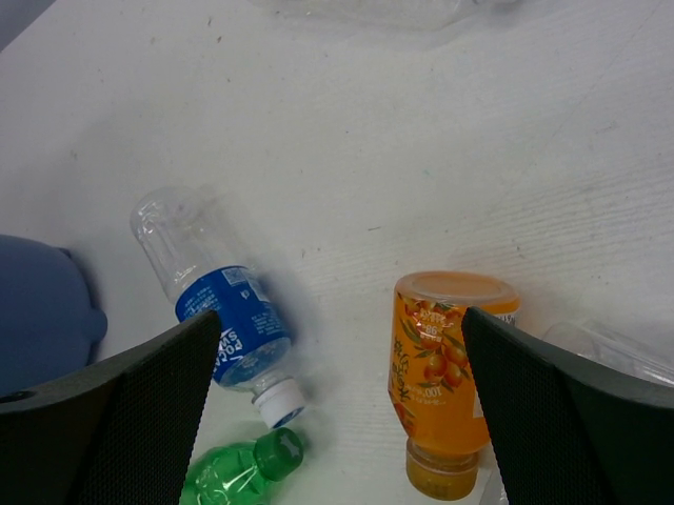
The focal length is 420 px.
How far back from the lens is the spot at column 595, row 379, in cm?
8.0 centimeters
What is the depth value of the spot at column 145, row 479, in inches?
3.7 inches
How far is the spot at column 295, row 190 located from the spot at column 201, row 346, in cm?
21.9 centimeters
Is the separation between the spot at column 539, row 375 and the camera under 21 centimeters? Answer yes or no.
yes
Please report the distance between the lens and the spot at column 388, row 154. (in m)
0.293 meters
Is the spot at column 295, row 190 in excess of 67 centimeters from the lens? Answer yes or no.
no
